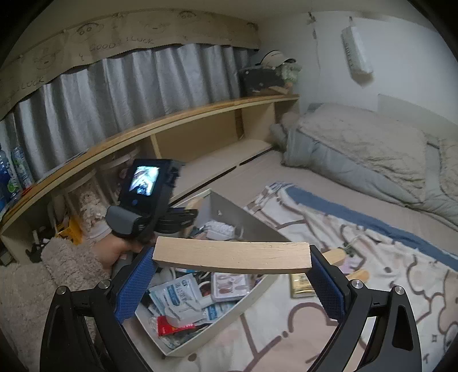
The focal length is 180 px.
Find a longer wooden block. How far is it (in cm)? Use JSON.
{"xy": [232, 256], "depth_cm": 9.8}
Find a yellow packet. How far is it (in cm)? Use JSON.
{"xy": [300, 283], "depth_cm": 32.6}
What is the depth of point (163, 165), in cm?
23.2
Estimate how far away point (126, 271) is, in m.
0.077
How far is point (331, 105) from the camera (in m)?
0.796
